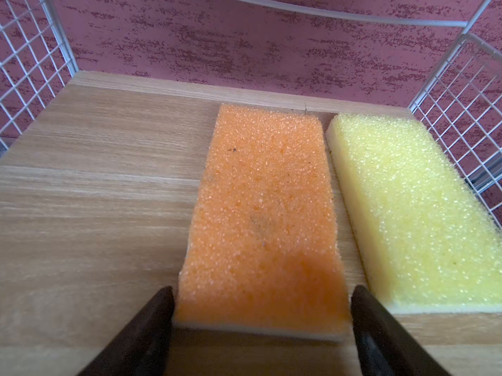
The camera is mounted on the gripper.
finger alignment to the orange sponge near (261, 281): Right by 0.0 inches, up by 0.4 inches
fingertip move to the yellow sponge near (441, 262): Right by 3.3 inches, up by 0.0 inches, forward by 0.7 inches
